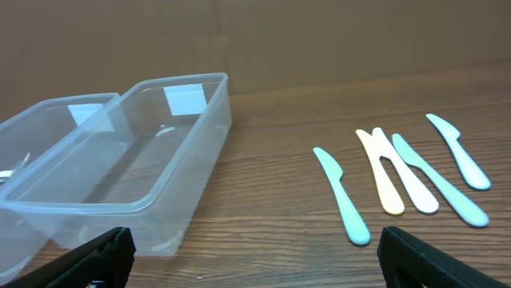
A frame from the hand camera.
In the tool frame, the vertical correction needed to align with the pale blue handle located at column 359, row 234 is 12.7 centimeters down.
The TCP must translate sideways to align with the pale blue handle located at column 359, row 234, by 11.0 centimeters right.
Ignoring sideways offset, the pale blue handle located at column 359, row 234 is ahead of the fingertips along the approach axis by 13.4 centimeters.
